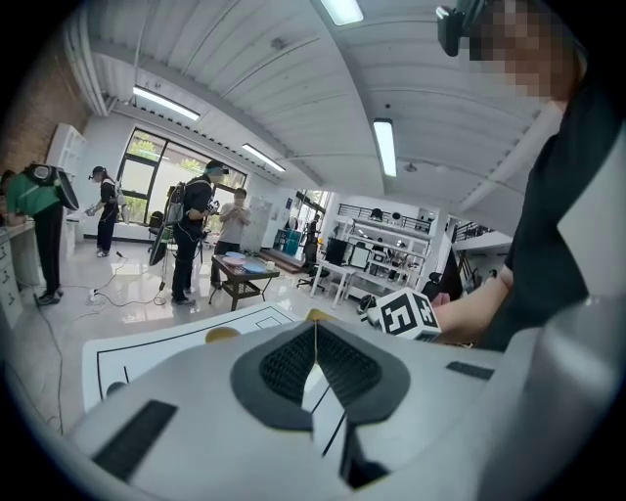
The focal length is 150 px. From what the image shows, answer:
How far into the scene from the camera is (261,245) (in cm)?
501.9

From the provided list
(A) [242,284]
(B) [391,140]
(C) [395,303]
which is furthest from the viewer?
(A) [242,284]

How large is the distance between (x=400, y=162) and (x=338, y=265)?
7.254 feet

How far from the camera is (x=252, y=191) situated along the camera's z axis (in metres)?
4.415

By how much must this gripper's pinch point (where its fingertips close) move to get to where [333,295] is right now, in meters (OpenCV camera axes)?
(0.420, 0.981, 3.148)

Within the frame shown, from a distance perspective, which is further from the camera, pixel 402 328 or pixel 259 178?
pixel 259 178

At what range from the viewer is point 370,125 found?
1.399m

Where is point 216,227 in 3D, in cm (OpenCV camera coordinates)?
(-298.2, -67.8, 401.3)

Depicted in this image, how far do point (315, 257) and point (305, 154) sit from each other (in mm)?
2347

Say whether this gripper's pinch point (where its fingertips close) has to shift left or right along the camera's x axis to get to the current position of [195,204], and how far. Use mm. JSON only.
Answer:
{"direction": "left", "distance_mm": 1156}

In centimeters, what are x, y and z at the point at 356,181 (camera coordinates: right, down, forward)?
(113.1, -182.6, 366.3)

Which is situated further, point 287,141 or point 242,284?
point 287,141

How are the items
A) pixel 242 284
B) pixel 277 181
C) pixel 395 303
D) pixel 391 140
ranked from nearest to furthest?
1. pixel 395 303
2. pixel 391 140
3. pixel 242 284
4. pixel 277 181

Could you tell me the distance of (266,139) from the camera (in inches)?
93.39

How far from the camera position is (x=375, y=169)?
2805 mm

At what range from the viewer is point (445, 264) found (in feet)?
13.202

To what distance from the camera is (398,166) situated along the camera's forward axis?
2.360 m

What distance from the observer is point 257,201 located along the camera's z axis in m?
4.286

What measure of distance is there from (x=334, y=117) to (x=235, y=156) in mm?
3198

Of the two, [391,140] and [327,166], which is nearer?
[391,140]

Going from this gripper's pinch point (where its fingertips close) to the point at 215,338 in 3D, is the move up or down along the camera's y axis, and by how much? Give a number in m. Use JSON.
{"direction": "down", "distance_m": 0.230}

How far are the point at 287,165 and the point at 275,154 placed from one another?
556 mm

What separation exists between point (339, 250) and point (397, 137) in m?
2.075

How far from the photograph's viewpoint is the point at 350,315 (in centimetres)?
249.4

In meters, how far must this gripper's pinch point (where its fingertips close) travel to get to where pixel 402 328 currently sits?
0.130

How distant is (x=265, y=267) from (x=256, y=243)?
335.4cm

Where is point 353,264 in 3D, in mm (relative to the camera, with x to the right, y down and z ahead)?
(822, 315, 3012)
